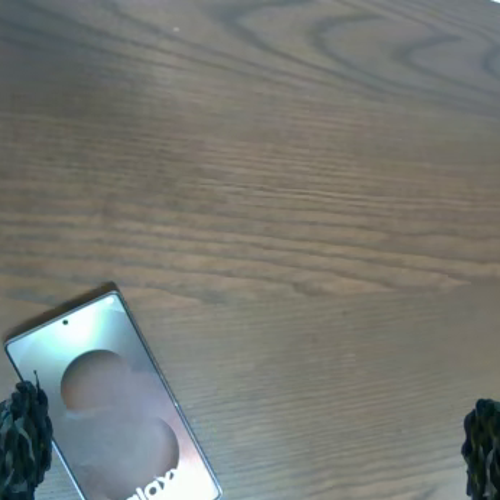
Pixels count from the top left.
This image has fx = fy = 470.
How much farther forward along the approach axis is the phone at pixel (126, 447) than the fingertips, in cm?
15.1 cm
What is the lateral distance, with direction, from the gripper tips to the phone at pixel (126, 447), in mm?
92 mm to the left
